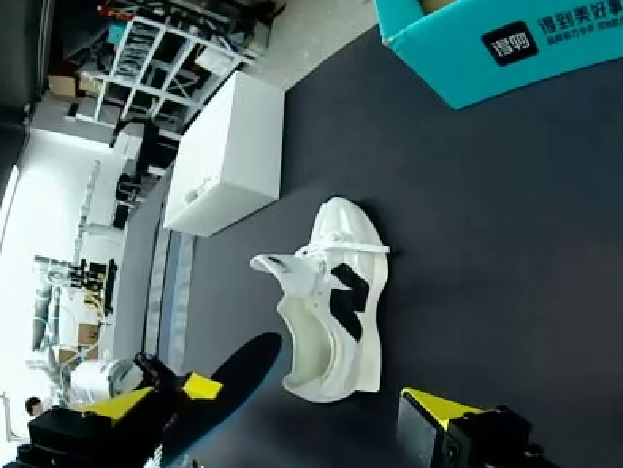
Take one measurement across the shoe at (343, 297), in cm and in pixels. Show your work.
Real size: about 14.3 cm
Opposite edges: (281, 314), (385, 286)
Size in pixels = sqrt((385 - 281)^2 + (314 - 286)^2) = 108 px
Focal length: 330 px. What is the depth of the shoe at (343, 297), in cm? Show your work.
Depth = focal length * real size / size in pixels = 330 * 14.3 / 108 = 43.7 cm
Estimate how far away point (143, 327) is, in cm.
155.7
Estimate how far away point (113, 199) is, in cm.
394.4
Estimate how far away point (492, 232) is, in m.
0.32
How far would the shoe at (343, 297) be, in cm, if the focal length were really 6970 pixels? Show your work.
Depth = focal length * real size / size in pixels = 6970 * 14.3 / 108 = 922.9 cm
